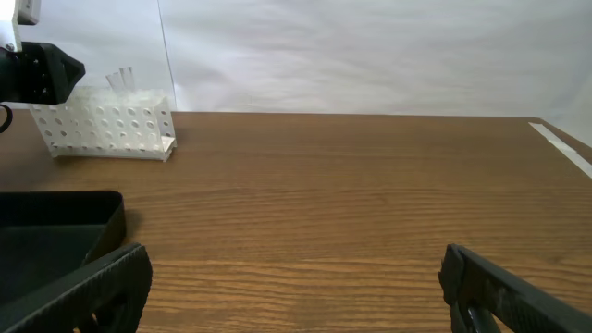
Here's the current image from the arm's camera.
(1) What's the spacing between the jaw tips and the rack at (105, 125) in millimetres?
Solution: 442 mm
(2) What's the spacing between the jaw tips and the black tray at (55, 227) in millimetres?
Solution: 360 mm
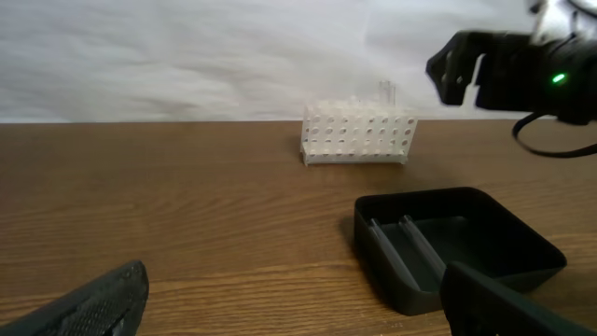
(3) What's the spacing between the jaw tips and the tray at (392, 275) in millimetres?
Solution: 208 mm
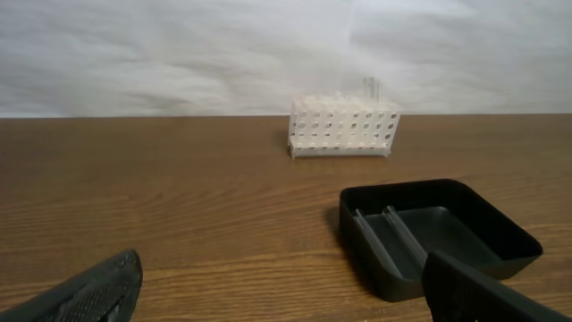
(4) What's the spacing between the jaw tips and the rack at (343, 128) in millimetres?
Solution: 412 mm
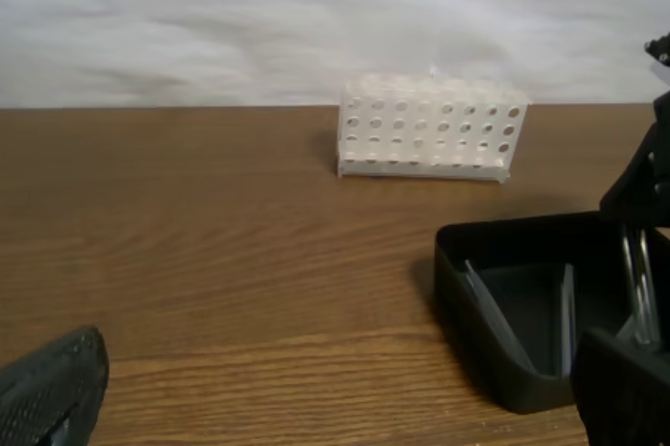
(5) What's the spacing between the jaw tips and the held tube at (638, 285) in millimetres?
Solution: 313 mm
